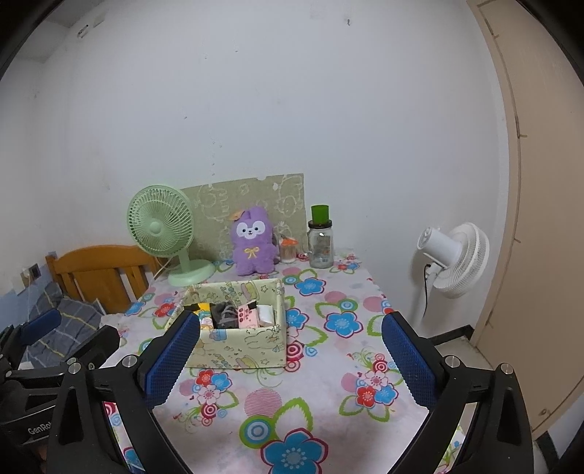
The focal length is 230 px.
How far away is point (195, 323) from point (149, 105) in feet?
2.90

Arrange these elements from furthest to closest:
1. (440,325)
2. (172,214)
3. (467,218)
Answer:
(440,325), (467,218), (172,214)

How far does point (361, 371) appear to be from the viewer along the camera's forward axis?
31.9 cm

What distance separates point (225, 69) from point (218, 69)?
0.085 feet

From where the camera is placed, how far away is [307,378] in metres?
0.32

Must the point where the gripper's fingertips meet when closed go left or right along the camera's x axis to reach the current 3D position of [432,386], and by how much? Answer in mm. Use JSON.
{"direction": "right", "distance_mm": 50}

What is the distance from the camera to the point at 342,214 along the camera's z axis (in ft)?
2.54

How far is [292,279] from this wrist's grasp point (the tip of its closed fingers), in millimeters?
511

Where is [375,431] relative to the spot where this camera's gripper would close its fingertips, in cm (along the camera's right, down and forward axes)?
(11.4, 20.8, 8.3)

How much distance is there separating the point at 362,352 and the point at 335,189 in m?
0.55

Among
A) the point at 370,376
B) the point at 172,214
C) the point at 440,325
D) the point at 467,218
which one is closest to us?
the point at 370,376

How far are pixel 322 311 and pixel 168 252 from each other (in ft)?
1.48

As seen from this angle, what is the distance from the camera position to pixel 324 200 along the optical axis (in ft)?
2.47

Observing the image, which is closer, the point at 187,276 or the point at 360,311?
the point at 360,311

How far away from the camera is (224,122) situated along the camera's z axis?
0.64 meters

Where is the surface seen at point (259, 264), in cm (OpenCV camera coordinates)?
(-9.2, 4.5, 67.2)

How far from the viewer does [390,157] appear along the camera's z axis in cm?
70.0

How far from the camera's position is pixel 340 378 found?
0.31 meters

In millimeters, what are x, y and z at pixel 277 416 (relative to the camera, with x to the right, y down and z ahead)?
(-18, 239, 258)

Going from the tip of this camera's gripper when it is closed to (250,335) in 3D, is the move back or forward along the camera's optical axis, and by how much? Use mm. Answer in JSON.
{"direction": "forward", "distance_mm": 181}

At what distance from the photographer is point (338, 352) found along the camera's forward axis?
368 mm

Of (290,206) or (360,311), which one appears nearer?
(360,311)

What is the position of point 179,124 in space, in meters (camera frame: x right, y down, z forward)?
(-0.387, -0.440, 0.626)

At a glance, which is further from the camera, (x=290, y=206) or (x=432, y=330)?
(x=432, y=330)

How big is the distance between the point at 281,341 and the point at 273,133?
0.62 m

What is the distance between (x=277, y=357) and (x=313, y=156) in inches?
24.14

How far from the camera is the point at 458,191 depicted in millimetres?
746
